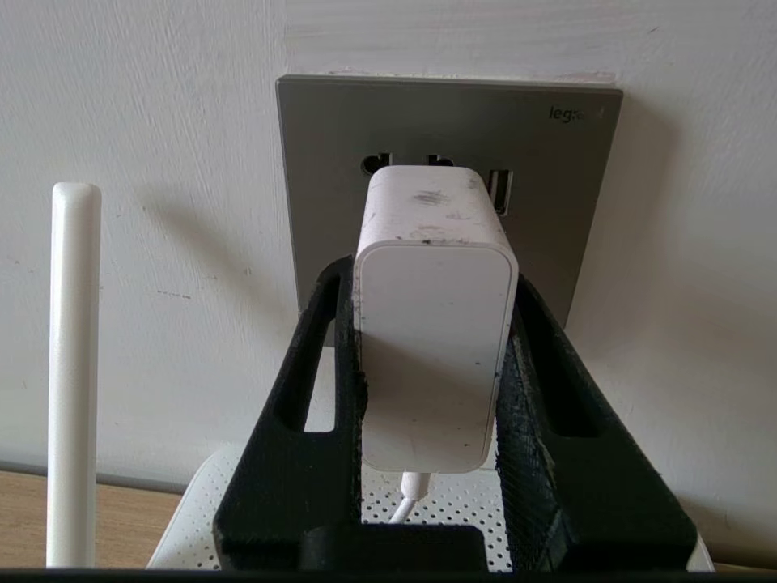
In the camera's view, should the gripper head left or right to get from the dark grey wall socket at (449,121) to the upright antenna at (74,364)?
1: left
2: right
1
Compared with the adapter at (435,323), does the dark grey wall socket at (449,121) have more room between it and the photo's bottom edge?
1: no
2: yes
2
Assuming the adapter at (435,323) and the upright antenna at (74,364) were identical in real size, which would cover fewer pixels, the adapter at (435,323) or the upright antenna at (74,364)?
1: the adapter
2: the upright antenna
2
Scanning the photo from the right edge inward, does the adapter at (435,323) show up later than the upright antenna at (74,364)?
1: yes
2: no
2
